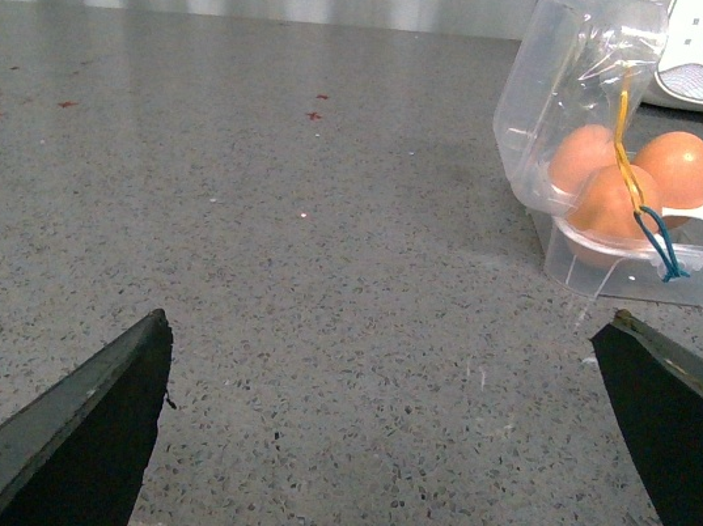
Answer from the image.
In the approach direction, what's the distance between the fingertips and the egg at pixel <676, 158>? Measure in cm.
Answer: The egg at pixel <676, 158> is 18.1 cm ahead.
